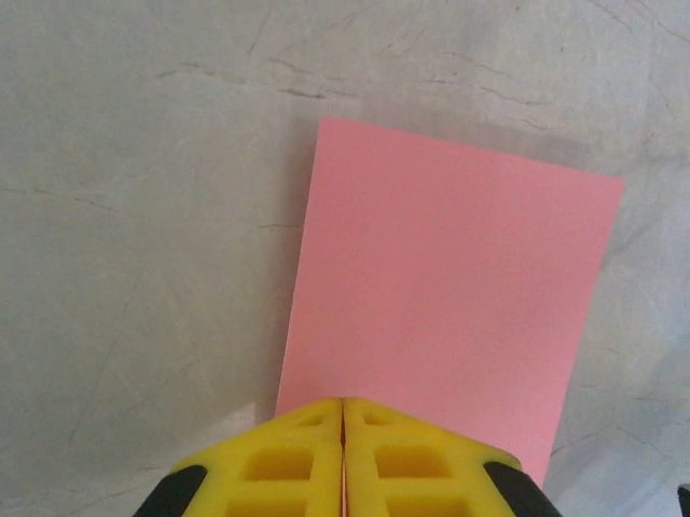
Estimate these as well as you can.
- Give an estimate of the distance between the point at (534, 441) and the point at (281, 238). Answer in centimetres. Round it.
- ~12cm
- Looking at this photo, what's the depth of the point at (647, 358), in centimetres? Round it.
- It's 20cm away.
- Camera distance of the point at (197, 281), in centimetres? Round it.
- Around 8cm.
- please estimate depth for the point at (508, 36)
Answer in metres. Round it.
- It's 0.11m away.
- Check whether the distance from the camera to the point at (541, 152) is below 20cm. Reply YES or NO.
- YES.
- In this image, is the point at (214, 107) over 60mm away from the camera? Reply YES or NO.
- YES.
